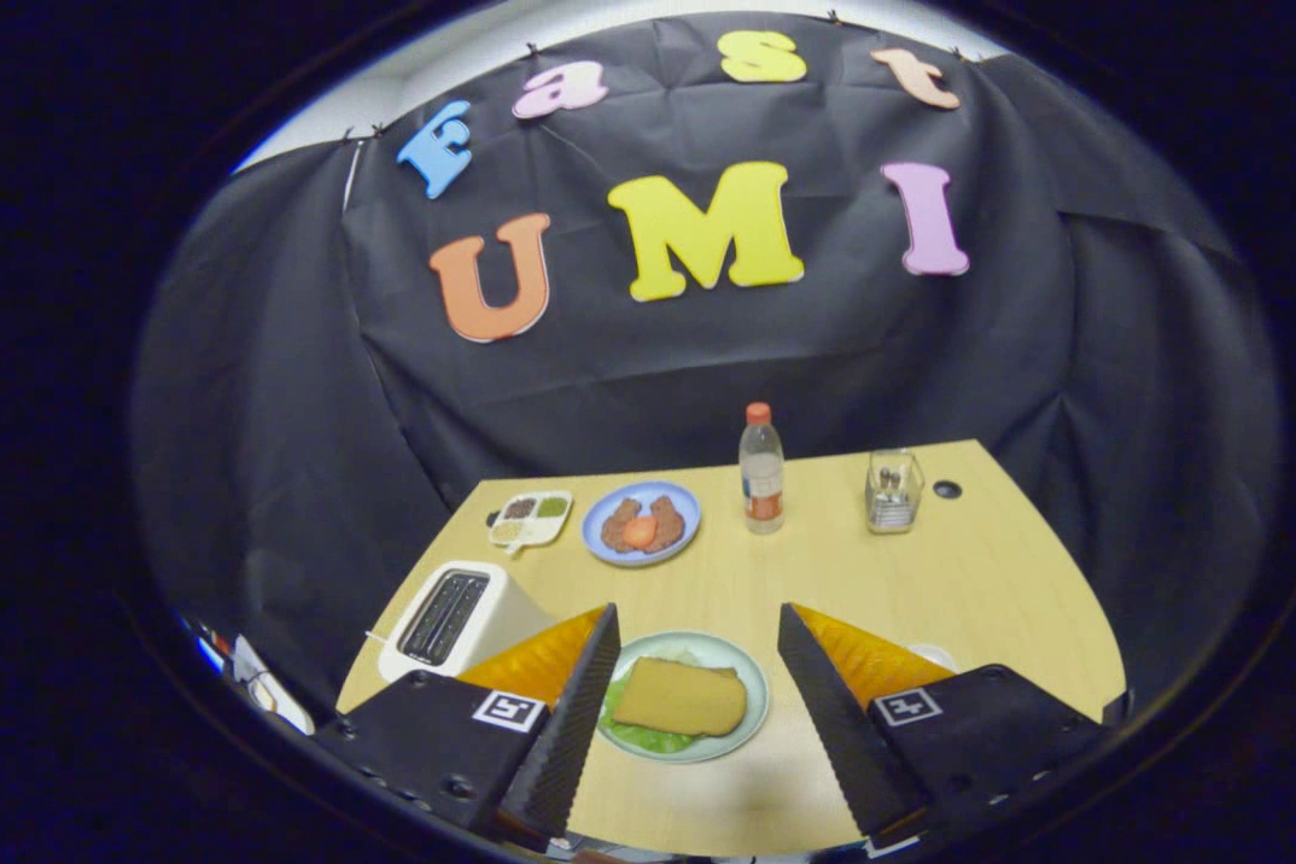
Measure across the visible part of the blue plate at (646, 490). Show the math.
Real size ≈ 20.3 cm
Edges: (584, 538), (699, 509)
Apparent size = sqrt((699 - 584)^2 + (538 - 509)^2) = 119 px
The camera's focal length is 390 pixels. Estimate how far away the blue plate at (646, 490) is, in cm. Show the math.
Depth = focal length * real size / apparent size = 390 * 20.3 / 119 = 66.5 cm
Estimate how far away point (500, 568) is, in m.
0.372
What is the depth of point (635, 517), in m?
0.653
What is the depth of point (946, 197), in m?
0.517
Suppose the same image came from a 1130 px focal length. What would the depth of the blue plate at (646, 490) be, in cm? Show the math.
Depth = focal length * real size / apparent size = 1130 * 20.3 / 119 = 192.8 cm
